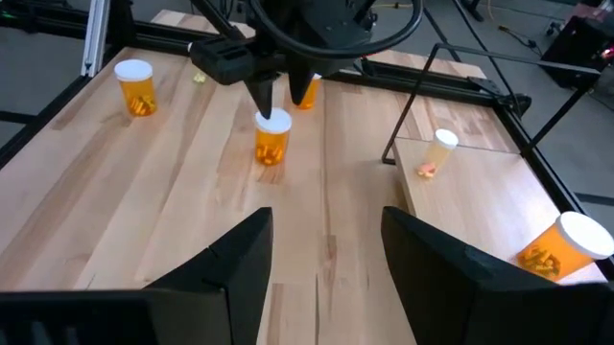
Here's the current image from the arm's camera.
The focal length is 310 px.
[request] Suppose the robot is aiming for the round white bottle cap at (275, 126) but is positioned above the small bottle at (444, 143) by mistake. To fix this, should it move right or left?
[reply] left
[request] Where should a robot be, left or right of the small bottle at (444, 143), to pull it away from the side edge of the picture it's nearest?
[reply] left
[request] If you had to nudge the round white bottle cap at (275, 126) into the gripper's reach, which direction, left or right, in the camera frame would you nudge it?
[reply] right
